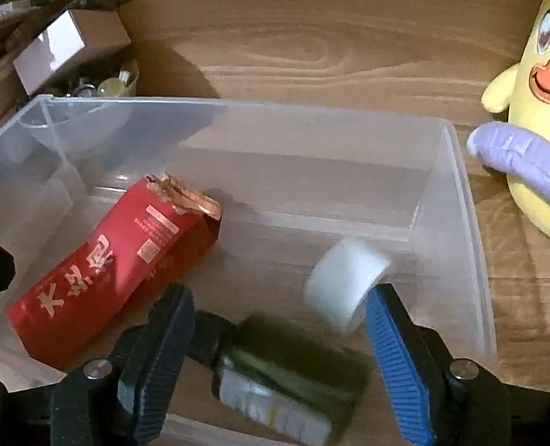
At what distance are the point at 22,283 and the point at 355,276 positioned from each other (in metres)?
0.200

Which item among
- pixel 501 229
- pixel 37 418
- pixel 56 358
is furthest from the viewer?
pixel 501 229

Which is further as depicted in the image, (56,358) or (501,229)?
(501,229)

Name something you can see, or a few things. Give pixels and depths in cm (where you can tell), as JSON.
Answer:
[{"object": "red packet", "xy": [113, 271], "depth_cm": 19.7}, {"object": "clear plastic bin", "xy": [465, 209]}, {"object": "dark green bottle", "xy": [291, 379], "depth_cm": 13.6}, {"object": "white tape roll", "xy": [348, 284], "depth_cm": 16.9}]

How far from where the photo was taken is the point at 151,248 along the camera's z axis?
196 millimetres

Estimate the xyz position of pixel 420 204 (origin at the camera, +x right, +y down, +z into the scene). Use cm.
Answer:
(8.3, -1.0, 21.5)

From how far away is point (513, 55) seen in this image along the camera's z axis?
0.247 m

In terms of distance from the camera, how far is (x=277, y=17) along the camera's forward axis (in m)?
0.269

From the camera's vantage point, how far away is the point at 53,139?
0.778ft

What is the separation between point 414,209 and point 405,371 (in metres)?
0.156

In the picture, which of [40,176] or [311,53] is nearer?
[40,176]

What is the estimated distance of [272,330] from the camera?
0.153 meters

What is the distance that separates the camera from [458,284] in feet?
0.433

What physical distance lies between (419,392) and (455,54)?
274mm

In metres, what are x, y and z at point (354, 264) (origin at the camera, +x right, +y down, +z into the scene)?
(0.035, 0.019, 0.173)

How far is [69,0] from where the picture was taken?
0.243 meters

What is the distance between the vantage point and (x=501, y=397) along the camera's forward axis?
0.208ft

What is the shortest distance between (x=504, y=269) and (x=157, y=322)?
0.641 feet
